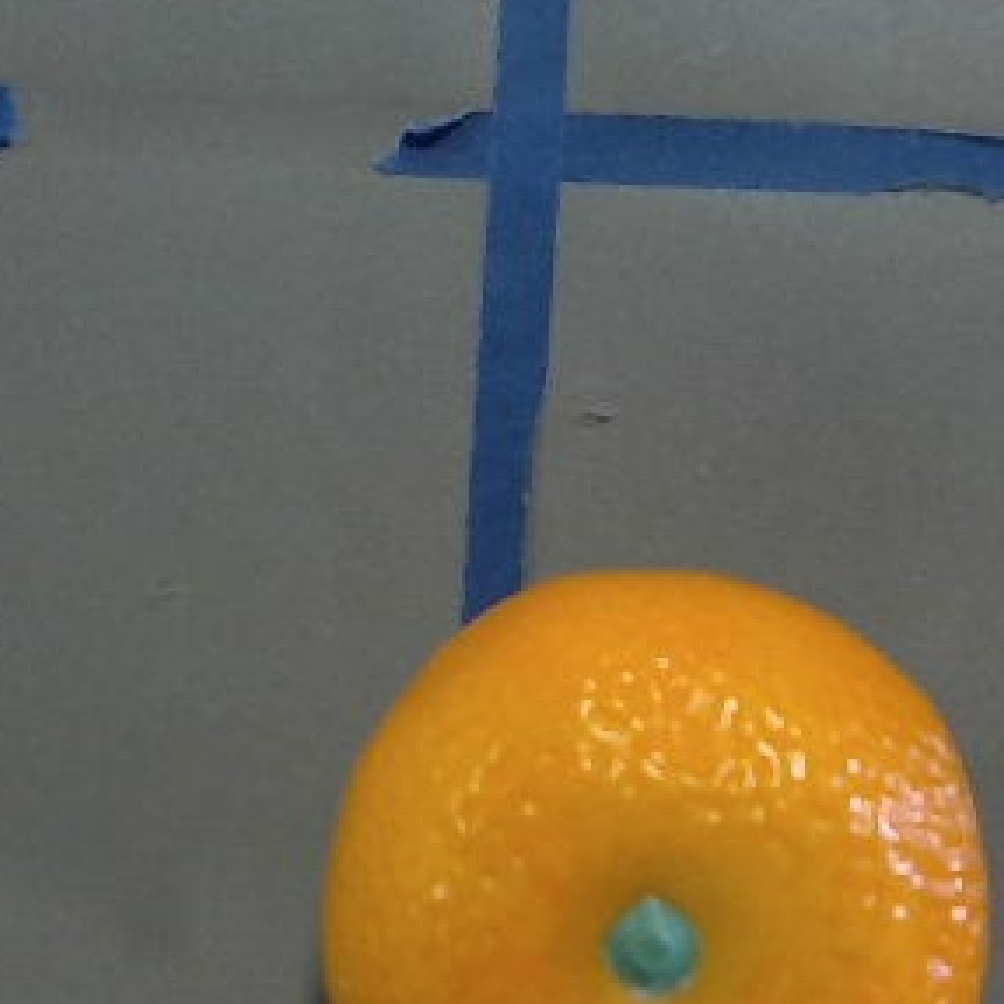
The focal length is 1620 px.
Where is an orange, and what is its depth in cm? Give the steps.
Pixel: (659, 925)
Endpoints: (327, 914), (984, 914)
Size in the image = 984 - 327 = 657 px
Real size ≈ 7.0 cm
Distance = focal length * real size / size in the image = 1620 * 7.0 / 657 = 17.3 cm
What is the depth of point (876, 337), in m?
0.221
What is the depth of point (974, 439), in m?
0.220
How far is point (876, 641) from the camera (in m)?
0.218
